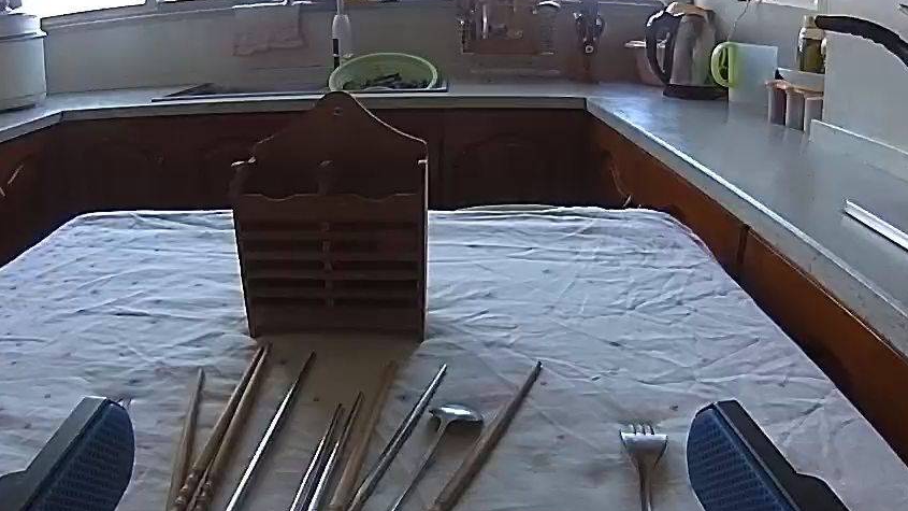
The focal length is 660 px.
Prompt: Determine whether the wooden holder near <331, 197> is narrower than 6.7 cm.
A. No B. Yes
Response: A

